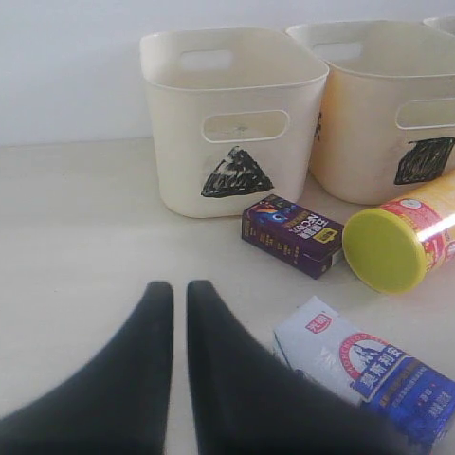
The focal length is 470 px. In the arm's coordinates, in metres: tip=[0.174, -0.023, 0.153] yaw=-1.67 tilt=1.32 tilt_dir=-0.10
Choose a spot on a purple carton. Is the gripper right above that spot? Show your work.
Purple carton: at (301, 237)
Spot straight below the gripper: below the image
Offset right in the image ≈ 0.101 m
Offset up in the image ≈ 0.232 m
Image right, in the arm's axes = (cos(yaw), sin(yaw)) = (cos(-1.67), sin(-1.67)) = (-0.099, -0.995)
Image up, in the arm's axes = (-sin(yaw), cos(yaw)) = (0.995, -0.099)
Move = offset right · image right + offset up · image up = 0.101 · (-0.099, -0.995) + 0.232 · (0.995, -0.099) = (0.221, -0.123) m
Goal = tip + move = (0.174, -0.023) + (0.221, -0.123) = (0.395, -0.146) m
Length of the move = √(0.221² + (-0.123)²) = 0.253 m
Lined up (within 0.02 m)? 0.253 ≥ 0.02, so no
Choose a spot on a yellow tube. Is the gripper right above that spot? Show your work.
Yellow tube: at (398, 241)
Spot straight below the gripper: below the image
Offset right in the image ≈ 0.155 m
Offset up in the image ≈ 0.186 m
Image right, in the arm's axes = (cos(yaw), sin(yaw)) = (cos(-1.67), sin(-1.67)) = (-0.099, -0.995)
Image up, in the arm's axes = (-sin(yaw), cos(yaw)) = (0.995, -0.099)
Move = offset right · image right + offset up · image up = 0.155 · (-0.099, -0.995) + 0.186 · (0.995, -0.099) = (0.170, -0.173) m
Goal = tip + move = (0.174, -0.023) + (0.170, -0.173) = (0.344, -0.196) m
Length of the move = √(0.170² + (-0.173)²) = 0.243 m
Lined up (within 0.02 m)? 0.243 ≥ 0.02, so no
